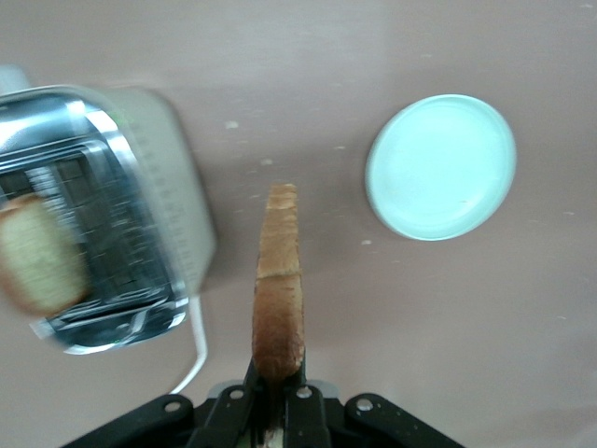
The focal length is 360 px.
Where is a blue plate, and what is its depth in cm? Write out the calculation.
Location: (440, 170)
Edges: (367, 167), (515, 167)
Apparent size = 515 - 367 = 148 px
Real size: about 20.9 cm
Depth = focal length * real size / apparent size = 360 * 20.9 / 148 = 50.8 cm
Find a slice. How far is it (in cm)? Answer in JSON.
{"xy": [44, 275], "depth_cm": 31.0}
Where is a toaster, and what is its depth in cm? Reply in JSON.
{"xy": [104, 154], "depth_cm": 31.2}
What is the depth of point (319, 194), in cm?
51.3
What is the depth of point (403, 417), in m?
0.103
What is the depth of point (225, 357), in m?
0.606
